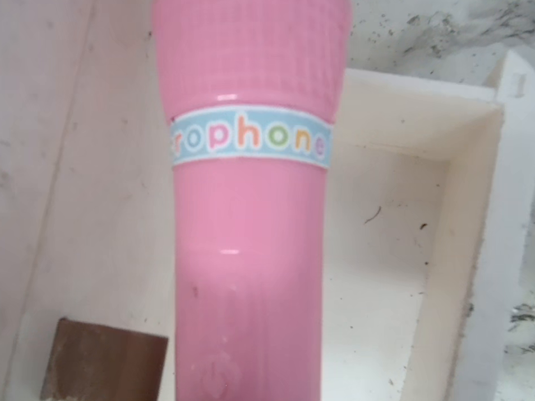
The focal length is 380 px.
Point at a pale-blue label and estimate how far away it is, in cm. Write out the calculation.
Position in the image: (274, 133)
Edges: (170, 134), (331, 138)
Size in pixels = sqrt((331 - 170)^2 + (138 - 134)^2) = 161 px
Real size ≈ 3.2 cm
Distance = focal length * real size / size in pixels = 380 * 3.2 / 161 = 7.6 cm
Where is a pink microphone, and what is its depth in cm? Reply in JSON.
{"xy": [252, 9], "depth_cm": 6.7}
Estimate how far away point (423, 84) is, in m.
0.146
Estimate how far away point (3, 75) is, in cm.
7.4
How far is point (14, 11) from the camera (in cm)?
7.5
